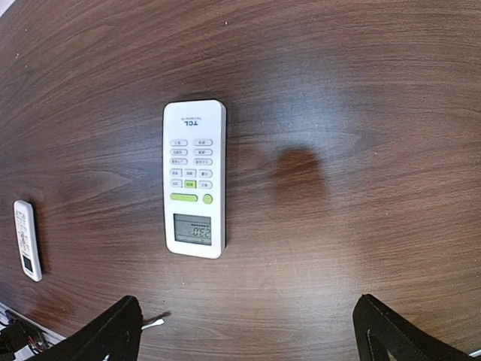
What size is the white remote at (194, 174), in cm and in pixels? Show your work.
Real size ≈ 13.6 cm
Endpoints: (194, 101), (194, 255)
Apparent size = 255 − 101 = 154 px
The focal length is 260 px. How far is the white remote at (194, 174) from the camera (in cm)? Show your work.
Distance from the camera = focal length × real size / apparent size = 260 × 13.6 / 154 = 23.0 cm
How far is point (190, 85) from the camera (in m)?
0.224
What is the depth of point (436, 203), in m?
0.185
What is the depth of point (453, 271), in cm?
18.4
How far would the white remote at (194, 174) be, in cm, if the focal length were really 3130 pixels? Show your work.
Distance from the camera = focal length × real size / apparent size = 3130 × 13.6 / 154 = 276.4 cm
